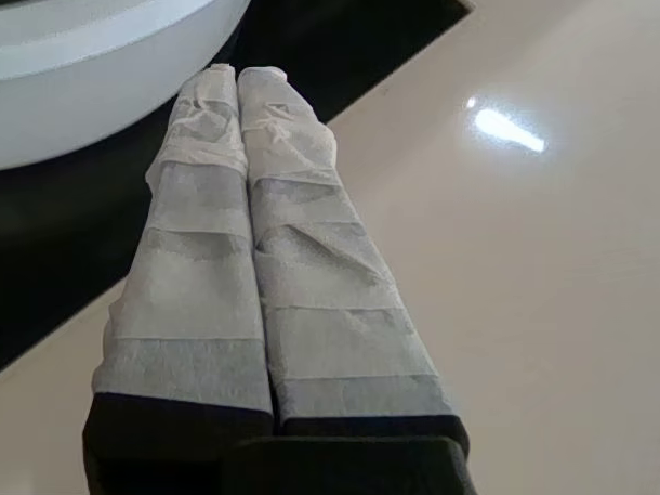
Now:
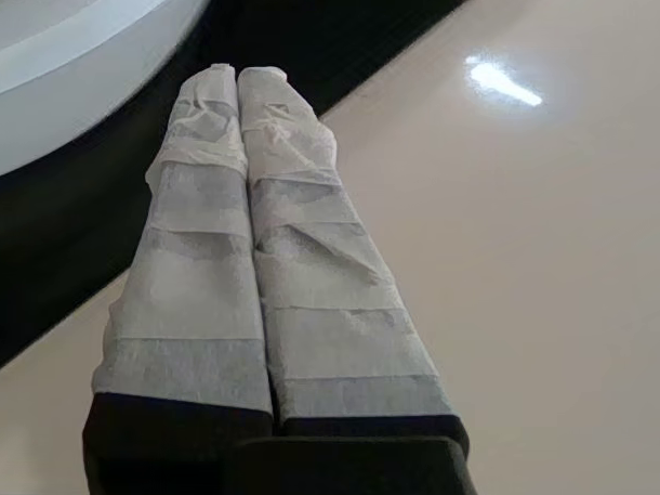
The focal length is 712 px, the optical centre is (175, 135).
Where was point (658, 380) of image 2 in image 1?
[653, 348]
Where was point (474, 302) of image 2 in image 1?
[485, 278]
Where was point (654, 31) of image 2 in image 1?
[639, 45]
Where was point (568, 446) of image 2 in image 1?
[574, 405]
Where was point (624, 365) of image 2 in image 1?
[622, 335]
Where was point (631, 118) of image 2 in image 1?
[621, 119]
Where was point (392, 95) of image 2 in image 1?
[407, 97]
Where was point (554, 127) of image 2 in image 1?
[552, 126]
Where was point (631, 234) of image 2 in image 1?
[624, 220]
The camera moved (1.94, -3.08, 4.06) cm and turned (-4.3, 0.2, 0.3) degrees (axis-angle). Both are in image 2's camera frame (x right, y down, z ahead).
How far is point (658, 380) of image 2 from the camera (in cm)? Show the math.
Match in image 1: (653, 348)
Lens distortion: small
Without the rotation = (653, 348) rotated by (4.3, -0.2, -0.3) degrees = (641, 288)
Parallax in y = 288 − 380 = -92 px
Pixels from centre = 288 − 135 = 153 px
Depth = (focal length × move down − pixels from centre × move ahead) ÷ parallax = (712 × (-3.08) − 153 × 4.06) ÷ (-92) = (-2192.96 − 621.18) ÷ (-92) = -2814.14 ÷ (-92) = 30.6 cm
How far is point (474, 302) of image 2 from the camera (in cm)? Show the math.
Match in image 1: (485, 278)
Lens distortion: small
Without the rotation = (485, 278) rotated by (4.3, -0.2, -0.3) degrees = (479, 221)
Parallax in y = 221 − 302 = -81 px
Pixels from centre = 221 − 135 = 86 px
Depth = (focal length × move down − pixels from centre × move ahead) ÷ parallax = (712 × (-3.08) − 86 × 4.06) ÷ (-81) = (-2192.96 − 349.16) ÷ (-81) = -2542.12 ÷ (-81) = 31.4 cm
